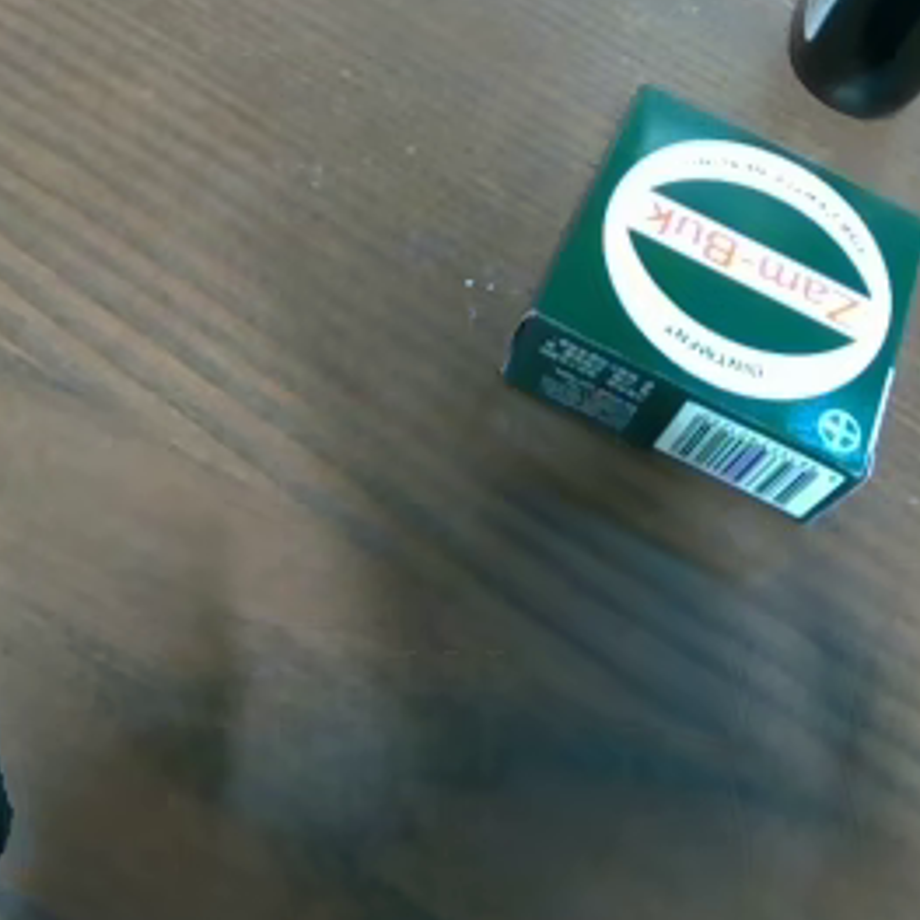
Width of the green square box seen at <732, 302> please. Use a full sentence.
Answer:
The physical width of the green square box seen at <732, 302> comes out to 2.5 inches.
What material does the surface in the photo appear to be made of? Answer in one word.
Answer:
Wood
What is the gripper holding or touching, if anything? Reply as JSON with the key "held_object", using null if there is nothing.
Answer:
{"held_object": null}
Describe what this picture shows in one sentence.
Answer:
A green Zam-Buk ointment box with a white oval logo sits on a brown wood-grain surface, with part of a dark, rounded object at the top right corner.
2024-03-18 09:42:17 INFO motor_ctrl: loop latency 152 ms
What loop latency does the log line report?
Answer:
152 ms
